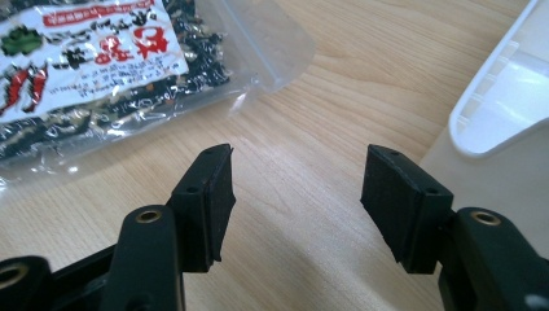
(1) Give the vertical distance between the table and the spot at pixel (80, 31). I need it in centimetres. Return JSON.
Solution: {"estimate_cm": 1.8}
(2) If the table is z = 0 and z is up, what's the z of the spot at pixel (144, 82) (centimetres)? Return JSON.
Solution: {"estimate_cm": 1.6}
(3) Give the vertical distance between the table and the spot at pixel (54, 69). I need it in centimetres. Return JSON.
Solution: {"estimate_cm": 1.7}
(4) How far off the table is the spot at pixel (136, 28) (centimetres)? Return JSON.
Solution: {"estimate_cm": 1.8}
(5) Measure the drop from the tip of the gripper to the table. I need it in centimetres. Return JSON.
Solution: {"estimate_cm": 4.4}
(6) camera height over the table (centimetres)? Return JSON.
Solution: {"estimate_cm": 14.3}
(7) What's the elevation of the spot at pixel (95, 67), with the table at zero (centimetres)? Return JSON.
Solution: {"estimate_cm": 1.7}
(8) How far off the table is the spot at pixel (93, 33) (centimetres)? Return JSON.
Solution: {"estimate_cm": 1.8}
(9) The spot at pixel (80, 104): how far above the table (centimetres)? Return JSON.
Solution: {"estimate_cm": 1.5}
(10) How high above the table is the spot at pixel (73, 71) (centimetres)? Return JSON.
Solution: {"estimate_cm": 1.7}
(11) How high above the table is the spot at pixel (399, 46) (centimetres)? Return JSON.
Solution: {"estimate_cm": 0.0}
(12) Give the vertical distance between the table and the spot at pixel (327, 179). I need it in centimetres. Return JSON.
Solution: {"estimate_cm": 0.0}
